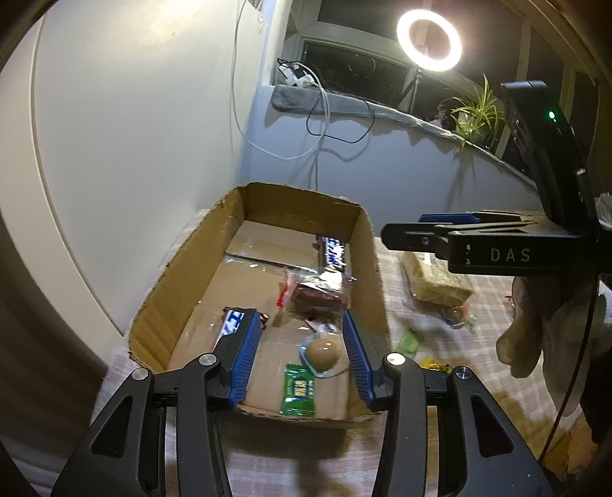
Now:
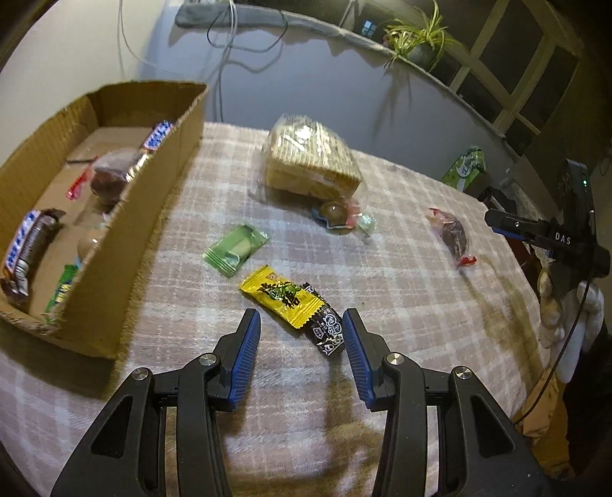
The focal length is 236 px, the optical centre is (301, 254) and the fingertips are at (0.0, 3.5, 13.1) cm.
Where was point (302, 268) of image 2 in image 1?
[443, 355]
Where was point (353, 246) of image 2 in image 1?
[466, 336]
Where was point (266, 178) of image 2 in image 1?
[415, 293]
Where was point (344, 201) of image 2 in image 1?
[463, 307]
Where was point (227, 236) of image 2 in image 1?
[404, 338]
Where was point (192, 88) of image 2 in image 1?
[348, 206]
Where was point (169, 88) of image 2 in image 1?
[324, 201]
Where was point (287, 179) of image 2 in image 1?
[432, 295]
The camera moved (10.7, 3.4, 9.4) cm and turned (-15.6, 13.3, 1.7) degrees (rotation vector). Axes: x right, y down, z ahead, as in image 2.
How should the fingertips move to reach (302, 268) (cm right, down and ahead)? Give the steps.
In image 1: (443, 355)
Lens distortion: too large to triangulate
Depth by eye ≈ 17.3 cm
Right of the camera = (x - centre x) · depth / focal length = (302 - 301) · 17.3 / 236 = 0.1 cm
Down from the camera = (y - centre y) · depth / focal length = (268 - 254) · 17.3 / 236 = 1.0 cm
Offset = (right, down, depth) - fingertips = (0.1, 1.0, 17.3) - (0.0, 3.5, 13.1) = (0.1, -2.5, 4.2) cm
Between the fingers? no
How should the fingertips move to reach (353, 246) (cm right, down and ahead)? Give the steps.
In image 1: (466, 336)
Lens distortion: too large to triangulate
Depth by eye ≈ 20.4 cm
Right of the camera = (x - centre x) · depth / focal length = (353 - 301) · 20.4 / 236 = 4.5 cm
Down from the camera = (y - centre y) · depth / focal length = (246 - 254) · 20.4 / 236 = -0.7 cm
Offset = (right, down, depth) - fingertips = (4.5, -0.7, 20.4) - (0.0, 3.5, 13.1) = (4.5, -4.2, 7.3) cm
Between the fingers? no
